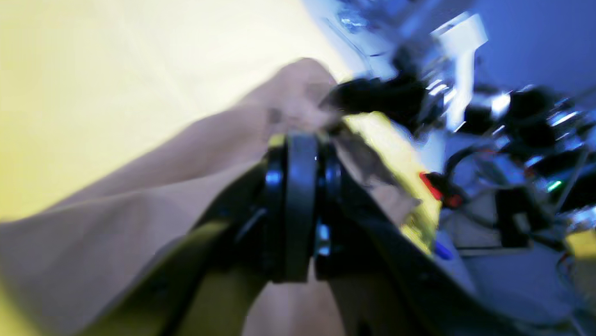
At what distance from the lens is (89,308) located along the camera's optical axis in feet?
0.45

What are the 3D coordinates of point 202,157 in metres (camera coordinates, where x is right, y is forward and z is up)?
(-0.065, 0.238, 0.007)

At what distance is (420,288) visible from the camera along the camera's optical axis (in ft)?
0.20

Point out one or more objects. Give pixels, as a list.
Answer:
- T-shirt [135, 203]

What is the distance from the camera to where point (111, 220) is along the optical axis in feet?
0.51

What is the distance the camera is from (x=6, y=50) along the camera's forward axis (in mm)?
181

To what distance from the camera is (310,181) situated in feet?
0.31

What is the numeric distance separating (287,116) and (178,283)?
0.29m

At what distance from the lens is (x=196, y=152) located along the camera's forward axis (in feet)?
0.78

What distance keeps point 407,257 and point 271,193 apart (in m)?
0.04

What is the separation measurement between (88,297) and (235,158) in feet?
0.46

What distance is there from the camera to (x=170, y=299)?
0.06 m

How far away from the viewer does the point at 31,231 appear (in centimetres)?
13.4

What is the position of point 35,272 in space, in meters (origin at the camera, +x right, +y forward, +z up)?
(-0.101, 0.131, -0.040)

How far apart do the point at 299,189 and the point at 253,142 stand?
195 millimetres
